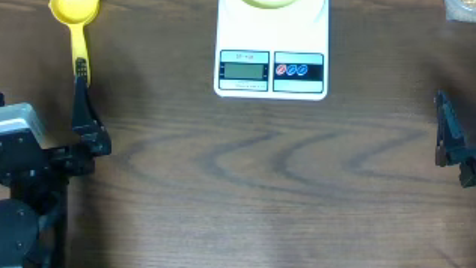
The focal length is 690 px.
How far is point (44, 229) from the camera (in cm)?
61.8
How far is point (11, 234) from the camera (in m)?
0.592
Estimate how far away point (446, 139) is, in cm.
70.0
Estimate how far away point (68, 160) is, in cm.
69.8
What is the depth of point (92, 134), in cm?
71.4
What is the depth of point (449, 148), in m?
0.692
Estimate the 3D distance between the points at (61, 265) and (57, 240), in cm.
2.4
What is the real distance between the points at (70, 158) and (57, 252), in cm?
9.1
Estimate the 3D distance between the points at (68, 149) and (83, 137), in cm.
2.4
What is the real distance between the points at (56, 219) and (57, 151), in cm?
6.7
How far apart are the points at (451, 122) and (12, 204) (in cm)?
43.8
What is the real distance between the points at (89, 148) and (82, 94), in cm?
5.8
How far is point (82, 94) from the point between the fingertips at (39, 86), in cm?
6.2
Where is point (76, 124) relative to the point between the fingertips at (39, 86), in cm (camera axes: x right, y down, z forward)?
5.4, 3.5, -6.2
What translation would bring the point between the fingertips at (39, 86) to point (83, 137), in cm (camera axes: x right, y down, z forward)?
5.8, 5.1, -4.7
